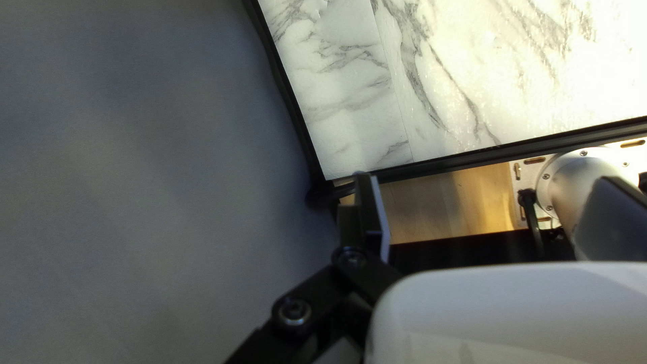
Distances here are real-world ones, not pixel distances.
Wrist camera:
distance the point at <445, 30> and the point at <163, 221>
roughly 422 millimeters
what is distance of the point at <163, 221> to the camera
roughly 354 millimeters
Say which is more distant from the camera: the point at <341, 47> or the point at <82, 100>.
the point at <341, 47>
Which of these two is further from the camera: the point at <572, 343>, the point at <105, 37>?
the point at <105, 37>
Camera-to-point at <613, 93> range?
roughly 469 millimeters
